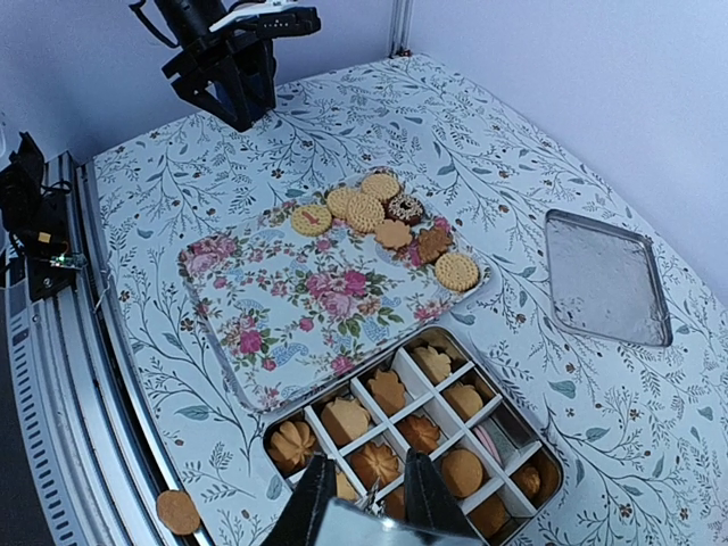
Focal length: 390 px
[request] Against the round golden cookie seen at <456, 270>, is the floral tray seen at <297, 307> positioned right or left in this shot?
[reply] Left.
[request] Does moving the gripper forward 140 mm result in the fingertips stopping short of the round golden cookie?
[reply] Yep.
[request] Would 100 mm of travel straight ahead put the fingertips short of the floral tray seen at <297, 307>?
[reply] Yep.
